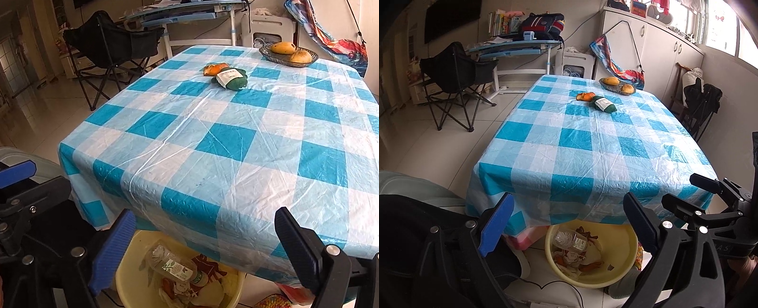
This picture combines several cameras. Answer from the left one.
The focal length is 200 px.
1. Which has the lower depth value, the point at (x=135, y=67) or the green-and-white label at (x=173, y=266)? Tell me briefly.
Should be the green-and-white label at (x=173, y=266).
2. Which has the lower depth value, the blue-and-white checked plastic cloth at (x=237, y=143) or the white label at (x=224, y=77)? Tell me briefly.
Should be the blue-and-white checked plastic cloth.
3. Which has the lower depth value, the point at (x=97, y=29) or the point at (x=188, y=279)? Tell me briefly.
Should be the point at (x=188, y=279).
4. Which has the lower depth value, the round yellow plastic basin at (x=128, y=290) or the point at (x=89, y=219)? Tell me briefly.
Should be the round yellow plastic basin at (x=128, y=290).
5. Which has the lower depth value, the point at (x=249, y=112) or the point at (x=117, y=112)? Tell me briefly.
Should be the point at (x=249, y=112).
6. The point at (x=96, y=44) is less than 400 mm from camera, true?
no
7. Can you measure the blue-and-white checked plastic cloth at (x=237, y=143) to the green-and-white label at (x=173, y=266)? No need to be exact. Tell me briefly.
Estimated: 275 mm.
